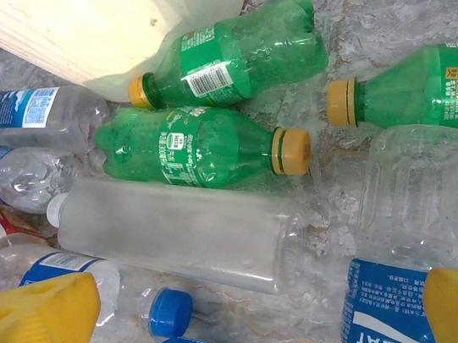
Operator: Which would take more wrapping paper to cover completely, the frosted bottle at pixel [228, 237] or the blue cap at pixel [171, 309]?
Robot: the frosted bottle
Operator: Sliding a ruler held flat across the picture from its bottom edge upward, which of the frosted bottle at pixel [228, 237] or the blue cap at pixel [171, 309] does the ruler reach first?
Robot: the blue cap
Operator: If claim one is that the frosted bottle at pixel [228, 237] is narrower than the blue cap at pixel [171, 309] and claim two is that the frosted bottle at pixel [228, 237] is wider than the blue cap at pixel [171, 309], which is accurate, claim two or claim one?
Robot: claim two
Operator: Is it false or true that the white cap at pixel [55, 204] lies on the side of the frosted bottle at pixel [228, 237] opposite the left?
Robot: false
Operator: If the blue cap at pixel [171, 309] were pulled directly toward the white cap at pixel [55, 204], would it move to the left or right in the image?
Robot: left
